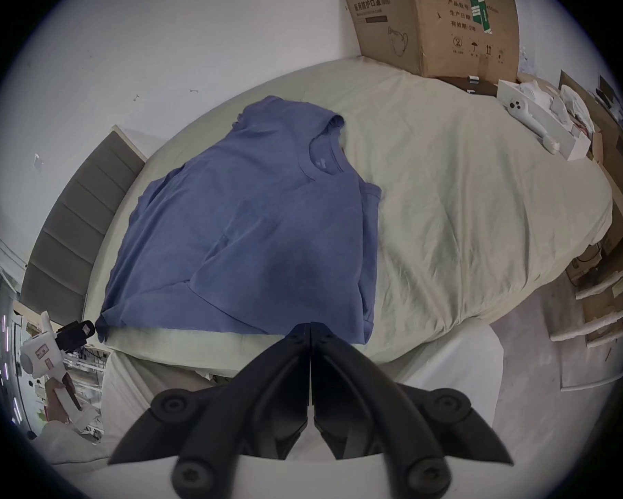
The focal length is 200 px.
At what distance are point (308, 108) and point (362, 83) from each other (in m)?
0.225

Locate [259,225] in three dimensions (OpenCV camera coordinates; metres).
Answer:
(-0.063, -0.029, 0.232)

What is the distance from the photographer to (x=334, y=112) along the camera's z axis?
34.2 cm

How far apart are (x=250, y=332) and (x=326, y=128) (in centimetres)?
34.2

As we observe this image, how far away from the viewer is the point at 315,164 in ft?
0.886

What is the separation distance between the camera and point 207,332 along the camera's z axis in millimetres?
202

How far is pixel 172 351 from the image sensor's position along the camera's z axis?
202mm

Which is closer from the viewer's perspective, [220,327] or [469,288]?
[469,288]

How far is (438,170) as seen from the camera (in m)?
0.208

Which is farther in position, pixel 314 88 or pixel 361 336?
pixel 314 88

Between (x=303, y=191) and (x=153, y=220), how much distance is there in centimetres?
36.8

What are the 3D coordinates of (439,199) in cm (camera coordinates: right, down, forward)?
(15.0, -5.8, 19.1)

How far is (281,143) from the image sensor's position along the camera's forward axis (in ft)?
1.075

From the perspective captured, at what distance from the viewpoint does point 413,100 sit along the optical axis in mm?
303

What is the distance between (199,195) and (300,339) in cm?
35.4

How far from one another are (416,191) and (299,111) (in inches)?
12.52

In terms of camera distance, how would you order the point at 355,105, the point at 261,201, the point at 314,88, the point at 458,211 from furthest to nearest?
the point at 314,88 > the point at 355,105 > the point at 261,201 > the point at 458,211

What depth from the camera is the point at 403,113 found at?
28.6cm

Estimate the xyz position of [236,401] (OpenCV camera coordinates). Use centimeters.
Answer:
(-2.4, 4.9, 4.7)

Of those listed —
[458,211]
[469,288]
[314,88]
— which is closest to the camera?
[469,288]

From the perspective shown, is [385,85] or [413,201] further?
[385,85]

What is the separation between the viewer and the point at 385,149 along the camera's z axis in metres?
0.250

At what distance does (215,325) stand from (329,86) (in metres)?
0.645
